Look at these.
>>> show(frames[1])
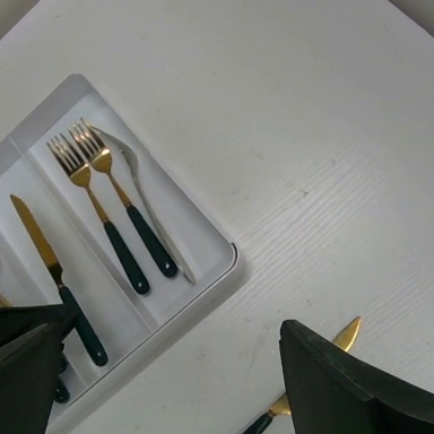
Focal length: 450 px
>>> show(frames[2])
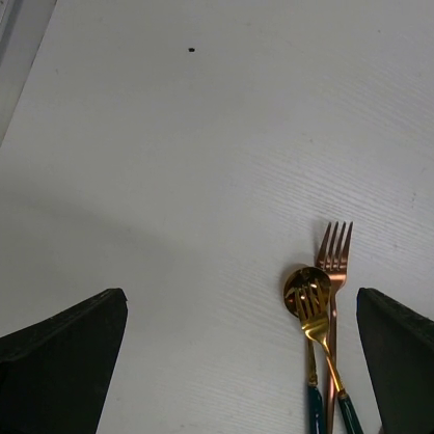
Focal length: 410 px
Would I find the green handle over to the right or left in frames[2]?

right

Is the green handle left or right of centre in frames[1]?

left

